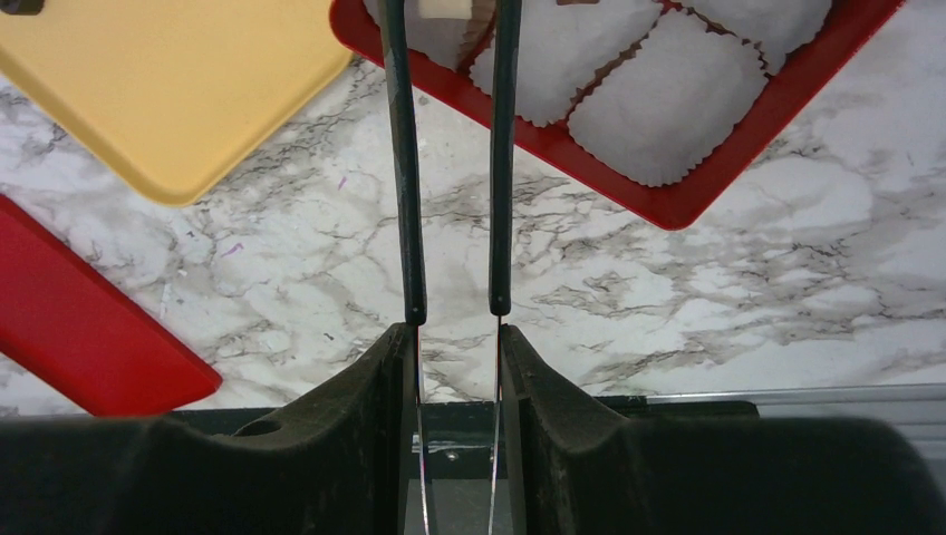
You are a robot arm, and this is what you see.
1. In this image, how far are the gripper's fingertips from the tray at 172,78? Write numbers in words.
Twenty-eight centimetres.
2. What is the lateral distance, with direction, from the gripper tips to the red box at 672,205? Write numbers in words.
Eleven centimetres right.
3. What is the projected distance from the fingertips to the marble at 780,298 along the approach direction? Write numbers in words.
Twelve centimetres.
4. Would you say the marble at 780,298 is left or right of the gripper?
Right.
